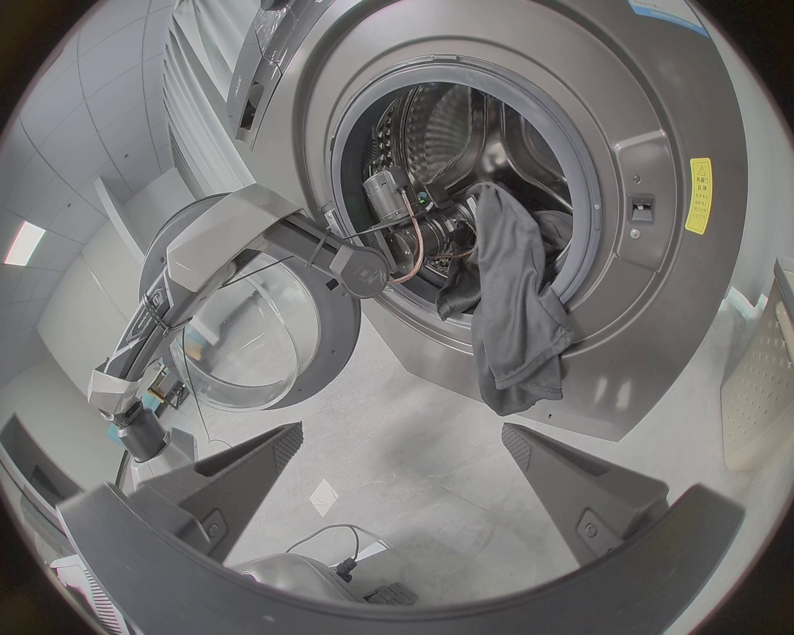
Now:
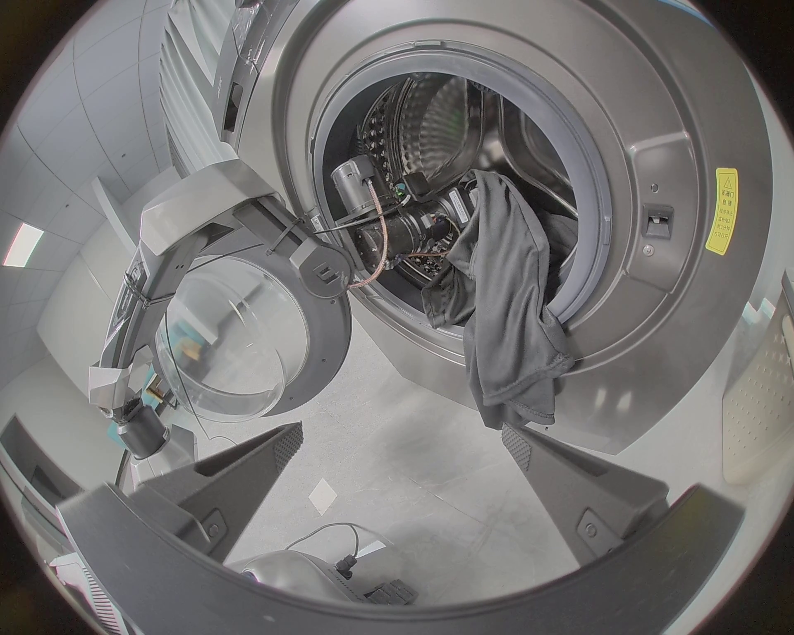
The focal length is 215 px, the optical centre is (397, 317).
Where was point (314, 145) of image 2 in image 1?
[334, 143]
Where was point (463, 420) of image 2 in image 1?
[468, 412]
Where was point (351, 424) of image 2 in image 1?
[356, 419]
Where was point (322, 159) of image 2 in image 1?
[341, 157]
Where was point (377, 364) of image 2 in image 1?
[381, 360]
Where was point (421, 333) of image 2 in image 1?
[429, 324]
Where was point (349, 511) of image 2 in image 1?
[355, 505]
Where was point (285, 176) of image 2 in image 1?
[301, 173]
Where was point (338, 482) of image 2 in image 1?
[343, 476]
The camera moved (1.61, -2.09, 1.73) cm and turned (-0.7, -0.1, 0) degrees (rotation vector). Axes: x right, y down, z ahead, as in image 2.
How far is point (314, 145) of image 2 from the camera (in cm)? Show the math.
Match in image 1: (334, 143)
Lens distortion: too large to triangulate
Depth by eye ≈ 18.5 cm
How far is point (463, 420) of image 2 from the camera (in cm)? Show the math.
Match in image 1: (468, 412)
Lens distortion: too large to triangulate
Depth by eye ≈ 50.4 cm
